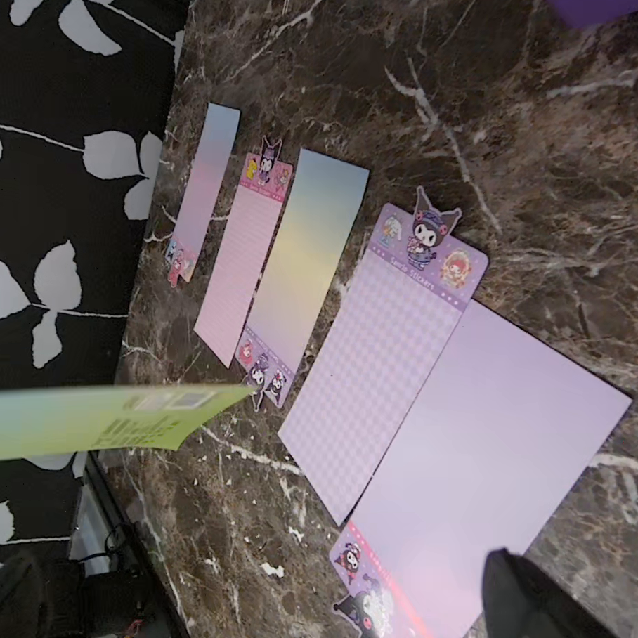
Length of the lilac sheet uppermost seen at [509, 419] (longest side)? Round it.
The maximum extent of the lilac sheet uppermost seen at [509, 419] is roughly 20 cm.

At what distance from the camera does the lilac sheet uppermost seen at [509, 419] appear? Round it.
Along the camera's viewing axis, the lilac sheet uppermost seen at [509, 419] is 26 cm out.

